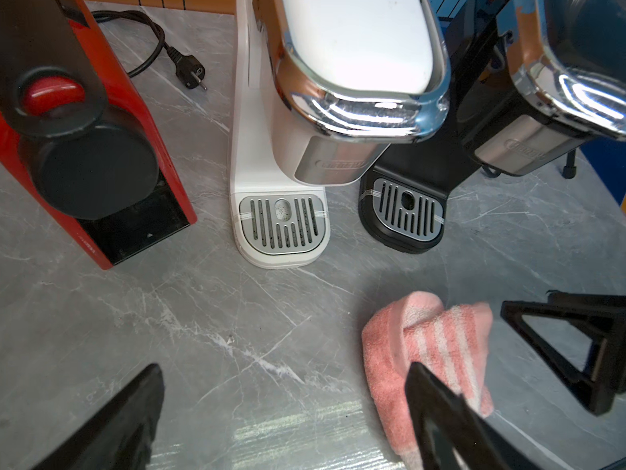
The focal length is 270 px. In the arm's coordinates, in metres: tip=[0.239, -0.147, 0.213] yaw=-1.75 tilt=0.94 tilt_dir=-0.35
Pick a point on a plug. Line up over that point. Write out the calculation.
Plug: pixel (192, 72)
Going straight down, the gripper lands at: (242, 369)
Offset right in the image ≈ -0.096 m
Offset up in the image ≈ 0.346 m
Image right, in the arm's axes = (cos(yaw), sin(yaw)) = (cos(-1.75), sin(-1.75)) = (-0.178, -0.984)
Image up, in the arm's axes = (-sin(yaw), cos(yaw)) = (0.984, -0.178)
Move = offset right · image right + offset up · image up = -0.096 · (-0.178, -0.984) + 0.346 · (0.984, -0.178) = (0.358, 0.033) m
New position = tip + move = (0.239, -0.147) + (0.358, 0.033) = (0.597, -0.114) m
Distance to move = √(0.358² + 0.033²) = 0.360 m
Already lined up (within 0.02 m)? 0.360 ≥ 0.02, so no
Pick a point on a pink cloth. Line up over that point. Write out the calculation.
Pink cloth: pixel (411, 332)
Going straight down, the gripper lands at: (242, 369)
Offset right in the image ≈ 0.151 m
Offset up in the image ≈ 0.029 m
Image right, in the arm's axes = (cos(yaw), sin(yaw)) = (cos(-1.75), sin(-1.75)) = (-0.178, -0.984)
Image up, in the arm's axes = (-sin(yaw), cos(yaw)) = (0.984, -0.178)
Move = offset right · image right + offset up · image up = 0.151 · (-0.178, -0.984) + 0.029 · (0.984, -0.178) = (0.002, -0.154) m
New position = tip + move = (0.239, -0.147) + (0.002, -0.154) = (0.241, -0.301) m
Distance to move = √(0.002² + (-0.154)²) = 0.154 m
Already lined up (within 0.02 m)? 0.154 ≥ 0.02, so no
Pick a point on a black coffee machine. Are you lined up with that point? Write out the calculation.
Black coffee machine: pixel (555, 62)
Going straight down, the gripper lands at: (242, 369)
Offset right in the image ≈ 0.159 m
Offset up in the image ≈ 0.158 m
Image right, in the arm's axes = (cos(yaw), sin(yaw)) = (cos(-1.75), sin(-1.75)) = (-0.178, -0.984)
Image up, in the arm's axes = (-sin(yaw), cos(yaw)) = (0.984, -0.178)
Move = offset right · image right + offset up · image up = 0.159 · (-0.178, -0.984) + 0.158 · (0.984, -0.178) = (0.127, -0.185) m
New position = tip + move = (0.239, -0.147) + (0.127, -0.185) = (0.366, -0.332) m
Distance to move = √(0.127² + (-0.185)²) = 0.224 m
Lined up (within 0.02 m)? 0.224 ≥ 0.02, so no
